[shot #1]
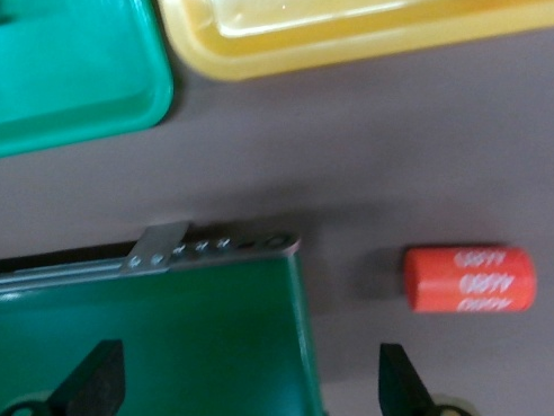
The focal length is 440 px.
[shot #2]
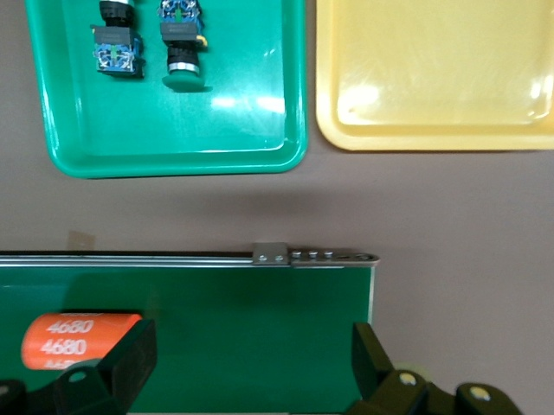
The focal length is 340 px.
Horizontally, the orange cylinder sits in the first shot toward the right.
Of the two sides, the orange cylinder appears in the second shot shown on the left.
